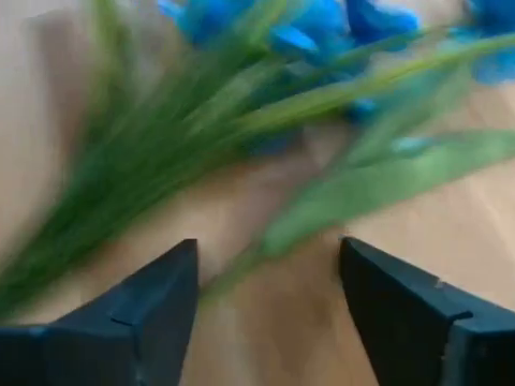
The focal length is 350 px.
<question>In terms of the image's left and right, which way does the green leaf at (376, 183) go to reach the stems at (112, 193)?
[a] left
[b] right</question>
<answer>a</answer>
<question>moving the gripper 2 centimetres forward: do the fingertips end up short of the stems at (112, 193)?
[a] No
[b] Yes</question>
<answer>a</answer>
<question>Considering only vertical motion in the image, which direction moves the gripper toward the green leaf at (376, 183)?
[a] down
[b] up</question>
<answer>b</answer>
